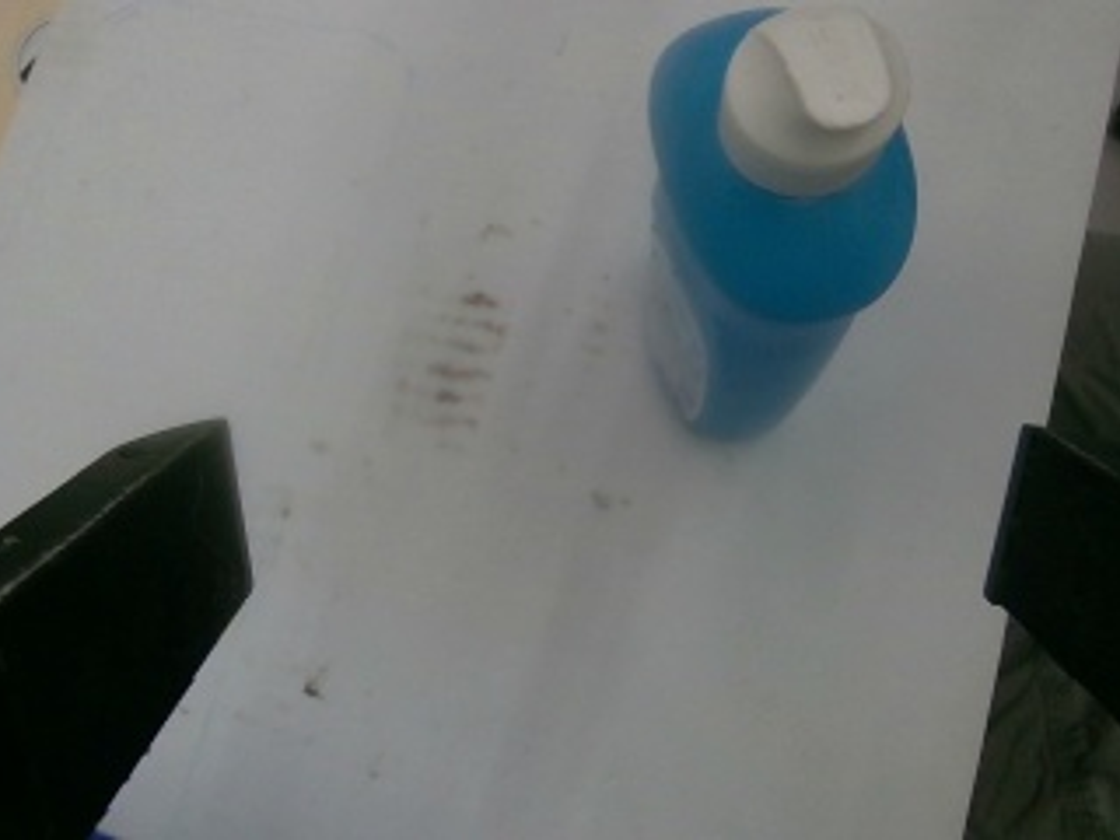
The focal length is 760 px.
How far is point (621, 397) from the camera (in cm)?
32.0
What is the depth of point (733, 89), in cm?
13.8
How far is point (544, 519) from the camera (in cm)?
31.4
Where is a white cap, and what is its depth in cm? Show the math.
Pixel: (820, 68)
Opposite edges: (726, 101), (908, 101)
Size in the image = 908 - 726 = 182 px
Physical size ≈ 3.1 cm
Distance = focal length × physical size / size in the image = 760 × 3.1 / 182 = 12.9 cm
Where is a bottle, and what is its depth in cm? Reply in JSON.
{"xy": [782, 197], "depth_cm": 14.9}
